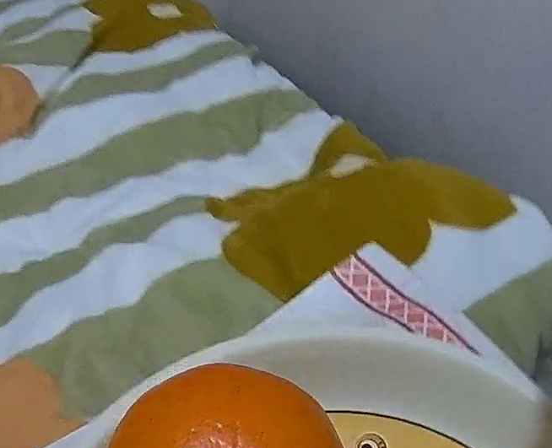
(1) Given pixel (322, 18) and pixel (516, 431), return the one farther from the camera.
Solution: Pixel (322, 18)
(2) Need the farther of pixel (245, 128) and pixel (441, 288) from the camera.
Solution: Pixel (245, 128)
(3) Say the depth of pixel (237, 223). I need it in inches. Round it. Spell it out.
Solution: Twenty inches
(4) What depth would a depth sensor at the camera report for pixel (485, 96), in inches? Round it. Spell it out.
Solution: Twenty-eight inches
(5) How far do you reckon pixel (245, 128) is from pixel (237, 223), in inches? Round it. Spell it out.
Solution: Eight inches
(6) Pixel (465, 16) is how far from the camera, in inches? Round it. Spell it out.
Solution: Twenty-eight inches
(7) How far apart are pixel (465, 16) and pixel (322, 18) in real space, point to point, in inches? Round it. Spell it out.
Solution: Ten inches
